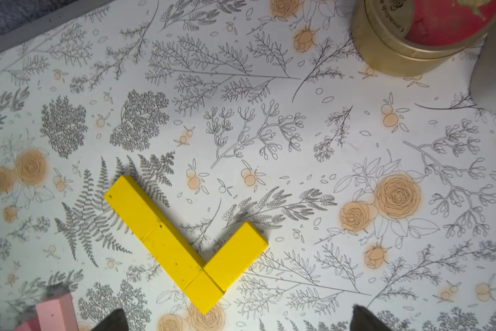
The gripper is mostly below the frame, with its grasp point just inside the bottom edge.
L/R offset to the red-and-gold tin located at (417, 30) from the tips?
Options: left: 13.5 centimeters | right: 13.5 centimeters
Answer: right: 13.5 centimeters
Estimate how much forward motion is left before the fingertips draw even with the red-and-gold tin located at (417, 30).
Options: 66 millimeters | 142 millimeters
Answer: 142 millimeters
